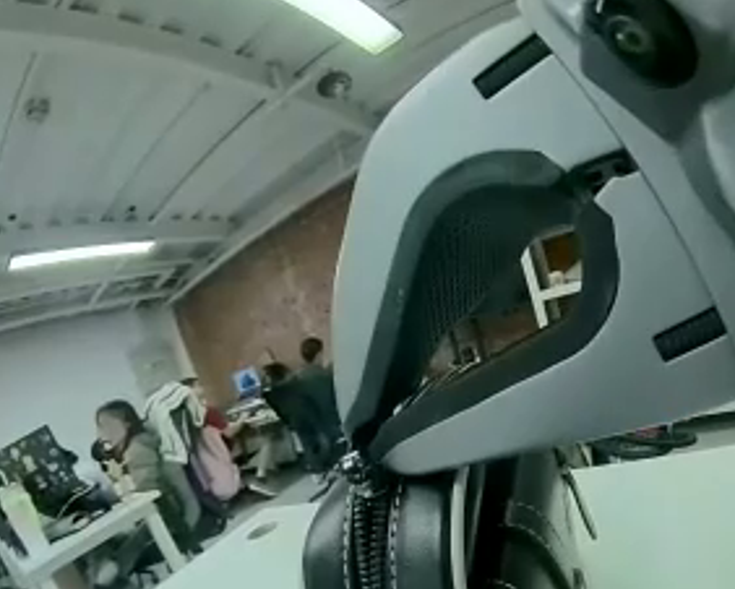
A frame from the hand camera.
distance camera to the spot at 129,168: 2.87 m
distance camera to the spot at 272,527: 0.56 m
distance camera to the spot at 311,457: 2.48 m
